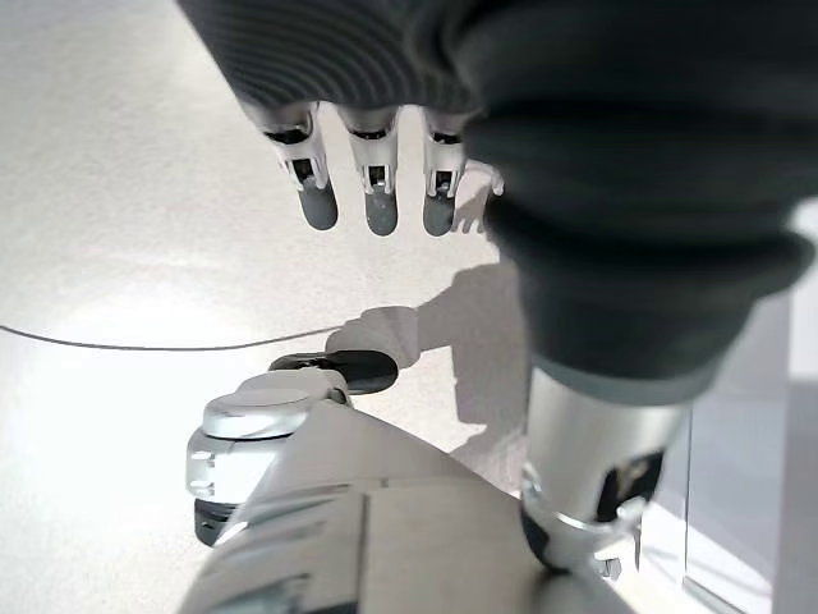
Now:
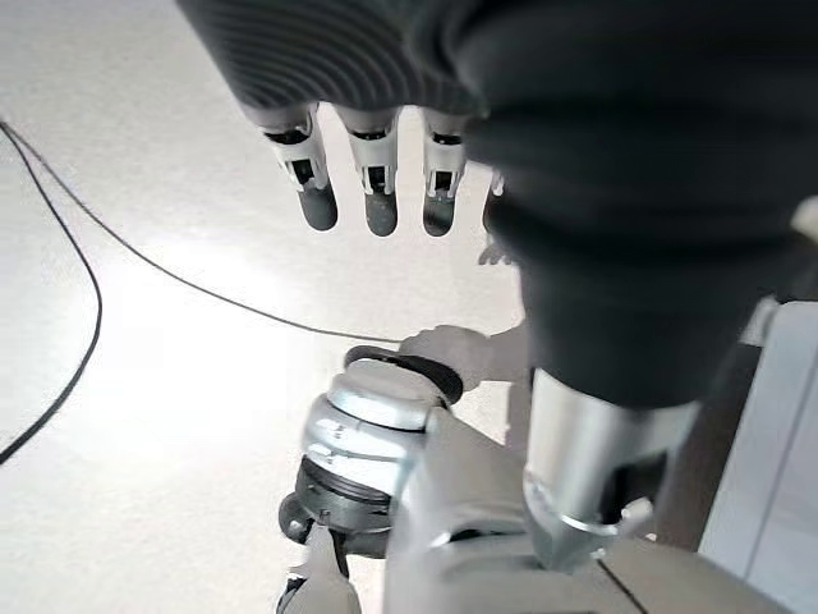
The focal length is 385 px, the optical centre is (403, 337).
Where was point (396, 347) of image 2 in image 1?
[318, 347]
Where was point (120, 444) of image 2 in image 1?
[59, 531]
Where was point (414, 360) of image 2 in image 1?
[341, 355]
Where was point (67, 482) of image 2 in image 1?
[17, 586]
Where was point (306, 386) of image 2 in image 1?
hidden
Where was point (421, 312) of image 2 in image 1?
[333, 306]
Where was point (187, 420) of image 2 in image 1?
[121, 485]
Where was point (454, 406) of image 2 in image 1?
[388, 388]
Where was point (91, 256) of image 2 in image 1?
out of view
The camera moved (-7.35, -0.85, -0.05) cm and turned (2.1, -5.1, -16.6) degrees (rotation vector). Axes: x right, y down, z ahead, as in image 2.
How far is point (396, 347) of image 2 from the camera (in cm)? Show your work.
Match in image 1: (318, 347)
Lens distortion: small
Without the rotation = (318, 347) rotated by (-2.1, 5.1, 16.6) degrees = (352, 341)
Shift in x = 352 − 396 = -44 px
Pixels from centre = 352 − 403 = -51 px
Depth = (focal length × move right − pixels from centre × move ahead) ÷ shift = (385 × (-7.35) − (-51) × (-0.05)) ÷ (-44) = (-2829.75 − 2.55) ÷ (-44) = -2832.3 ÷ (-44) = 64.4 cm
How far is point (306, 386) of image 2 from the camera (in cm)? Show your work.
Match in image 1: hidden, so can't triangulate
Estimated depth ≈ 61.2 cm
